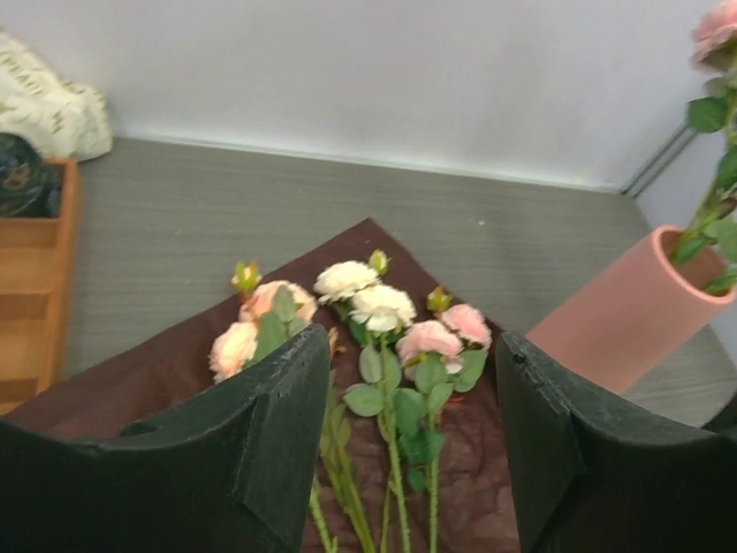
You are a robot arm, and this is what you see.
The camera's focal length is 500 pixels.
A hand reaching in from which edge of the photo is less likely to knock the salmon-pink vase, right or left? Left
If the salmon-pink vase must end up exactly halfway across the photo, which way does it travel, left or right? Left
